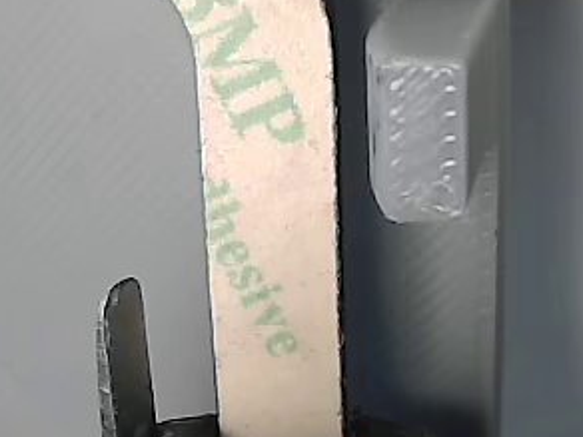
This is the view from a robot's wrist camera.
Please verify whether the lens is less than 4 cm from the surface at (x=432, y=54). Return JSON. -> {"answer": false}
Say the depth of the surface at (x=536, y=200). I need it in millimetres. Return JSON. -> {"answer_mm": 175}
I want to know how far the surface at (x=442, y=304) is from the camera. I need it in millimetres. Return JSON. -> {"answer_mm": 125}
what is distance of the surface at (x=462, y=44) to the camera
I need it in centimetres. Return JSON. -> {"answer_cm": 9.7}
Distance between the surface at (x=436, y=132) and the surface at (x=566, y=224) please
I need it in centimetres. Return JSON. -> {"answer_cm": 8.3}
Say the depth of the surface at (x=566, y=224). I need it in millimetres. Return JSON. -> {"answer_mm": 175}
